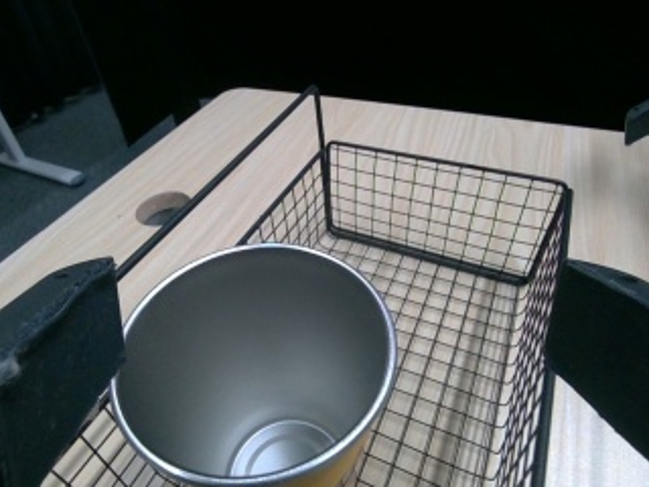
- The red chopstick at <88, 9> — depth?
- I can't tell, because I don't see any red chopstick.
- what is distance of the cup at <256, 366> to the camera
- ~19.7 cm
